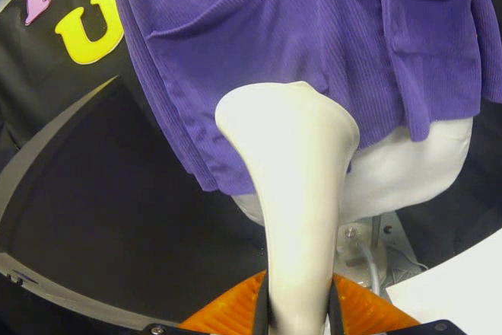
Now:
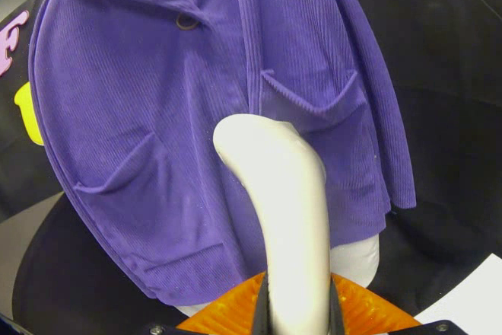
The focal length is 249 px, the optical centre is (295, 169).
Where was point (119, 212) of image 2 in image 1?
[199, 60]
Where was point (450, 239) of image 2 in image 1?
out of view
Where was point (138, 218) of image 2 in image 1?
[225, 66]
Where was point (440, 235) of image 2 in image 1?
[495, 170]
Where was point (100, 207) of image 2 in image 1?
[175, 57]
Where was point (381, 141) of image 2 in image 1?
[479, 28]
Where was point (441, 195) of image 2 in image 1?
out of view
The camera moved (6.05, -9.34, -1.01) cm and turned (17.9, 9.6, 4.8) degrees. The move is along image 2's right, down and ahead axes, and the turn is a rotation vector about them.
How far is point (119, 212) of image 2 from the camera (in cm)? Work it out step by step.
Same point in image 1: (199, 60)
Lens distortion: too large to triangulate
Depth ≈ 20.9 cm
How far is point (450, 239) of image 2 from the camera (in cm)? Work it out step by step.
Same point in image 1: out of view, so can't triangulate
Depth ≈ 67.6 cm
